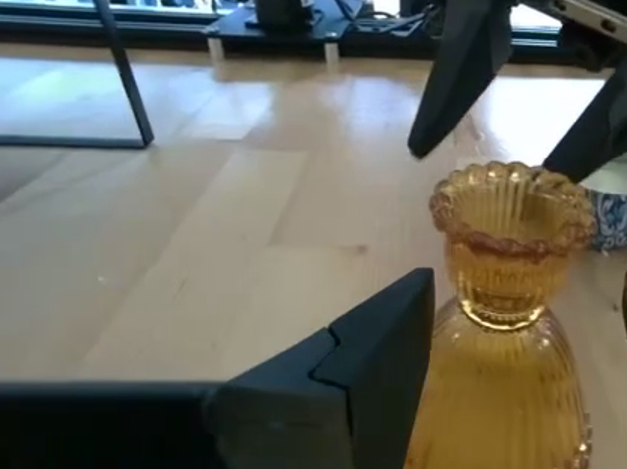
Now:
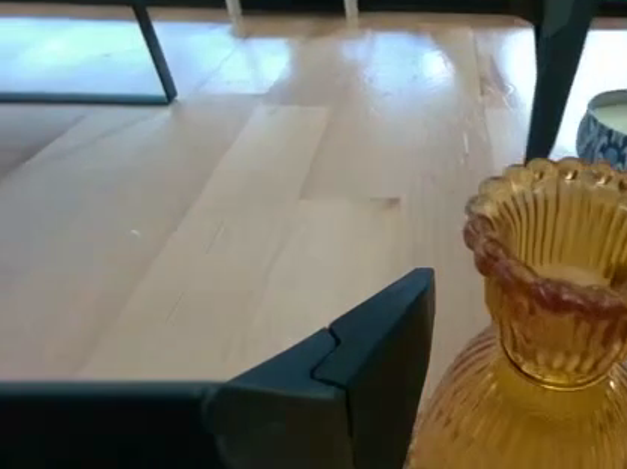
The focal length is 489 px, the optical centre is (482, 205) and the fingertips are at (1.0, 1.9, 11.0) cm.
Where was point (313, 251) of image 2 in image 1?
[280, 299]
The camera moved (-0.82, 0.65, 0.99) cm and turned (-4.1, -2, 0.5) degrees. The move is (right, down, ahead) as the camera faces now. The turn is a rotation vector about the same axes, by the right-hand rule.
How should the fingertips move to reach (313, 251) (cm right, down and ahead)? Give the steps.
In image 1: (280, 299)
Lens distortion: small
Corrected for the turn = (280, 299) rotated by (4.1, 2, -0.5) degrees = (302, 264)
Shift in y = 264 - 251 = 13 px
Pixels from centre = 264 - 205 = 59 px
Depth = (focal length * move down - pixels from centre * move ahead) / shift = (489 * 0.65 - 59 * 0.99) / 13 = (317.85 - 58.41) / 13 = 259.44 / 13 = 20.0 cm
Right of the camera = (x - centre x) * depth / focal length = (313 - 482) * 20.0 / 489 = -6.9 cm
Down from the camera = (y - centre y) * depth / focal length = (251 - 205) * 20.0 / 489 = 1.9 cm
From the fingertips = (right, down, depth) - fingertips = (-6.9, 1.9, 20.0) - (1.0, 1.9, 11.0) = (-7.9, 0.0, 9.0) cm
Between the fingers? no
